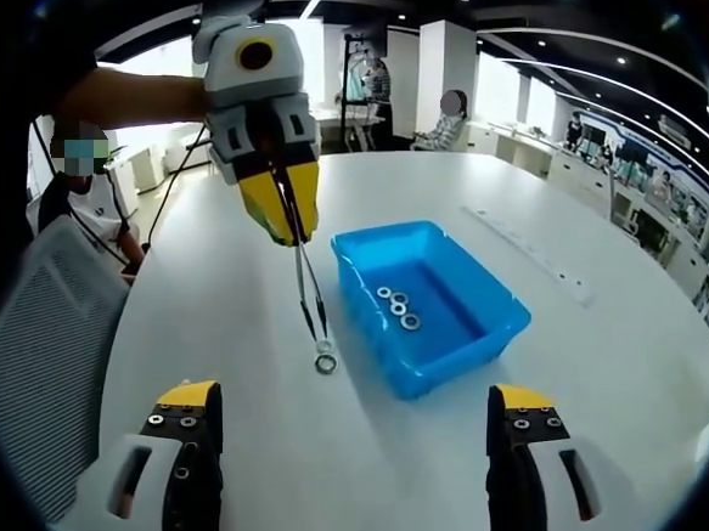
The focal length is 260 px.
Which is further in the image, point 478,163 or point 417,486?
point 478,163

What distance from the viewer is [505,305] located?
191mm

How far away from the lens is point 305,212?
138 mm

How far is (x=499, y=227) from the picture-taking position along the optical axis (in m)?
0.394

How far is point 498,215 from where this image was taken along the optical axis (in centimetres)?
43.5

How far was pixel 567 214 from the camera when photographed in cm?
49.5

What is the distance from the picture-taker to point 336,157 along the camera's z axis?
28.48 inches

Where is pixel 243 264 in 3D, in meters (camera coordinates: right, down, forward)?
(-0.140, -0.002, 0.303)

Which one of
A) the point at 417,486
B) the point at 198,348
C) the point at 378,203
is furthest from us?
the point at 378,203

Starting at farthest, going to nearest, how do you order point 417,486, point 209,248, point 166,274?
1. point 209,248
2. point 166,274
3. point 417,486

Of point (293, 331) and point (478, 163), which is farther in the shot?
point (478, 163)

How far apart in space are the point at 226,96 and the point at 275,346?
20.8cm

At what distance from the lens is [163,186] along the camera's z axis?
299.2 centimetres

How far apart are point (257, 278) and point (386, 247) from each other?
0.495 feet

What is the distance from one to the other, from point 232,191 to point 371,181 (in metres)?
0.313

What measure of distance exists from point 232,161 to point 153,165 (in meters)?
4.189

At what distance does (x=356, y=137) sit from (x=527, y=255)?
7.229 feet

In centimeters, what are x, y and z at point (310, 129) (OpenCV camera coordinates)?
(-3.1, -9.6, 16.0)

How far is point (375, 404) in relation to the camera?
0.169m

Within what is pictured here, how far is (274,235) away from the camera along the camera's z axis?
5.37 inches

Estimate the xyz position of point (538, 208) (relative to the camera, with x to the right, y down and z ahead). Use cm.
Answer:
(44.2, -14.2, 49.4)

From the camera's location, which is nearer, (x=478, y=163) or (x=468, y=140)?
(x=478, y=163)

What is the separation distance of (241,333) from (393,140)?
2.438 m
